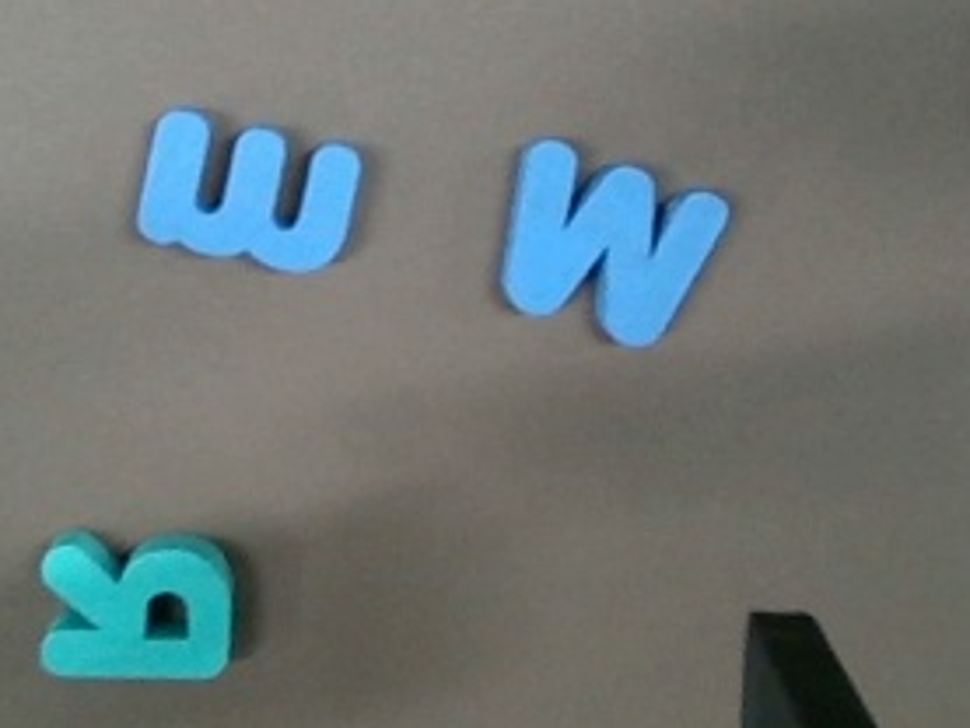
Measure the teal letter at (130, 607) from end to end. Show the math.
True span ≈ 3.4 cm
Edge pixels: (61, 607), (236, 607)
Span in pixels = 236 - 61 = 175 px
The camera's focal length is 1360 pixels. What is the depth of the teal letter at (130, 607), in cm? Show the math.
Depth = focal length · true span / span in pixels = 1360 · 3.4 / 175 = 26.4 cm
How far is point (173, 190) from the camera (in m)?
0.24
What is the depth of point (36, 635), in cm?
25.5
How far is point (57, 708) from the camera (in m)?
0.26
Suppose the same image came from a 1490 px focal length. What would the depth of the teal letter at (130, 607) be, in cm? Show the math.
Depth = focal length · true span / span in pixels = 1490 · 3.4 / 175 = 28.9 cm
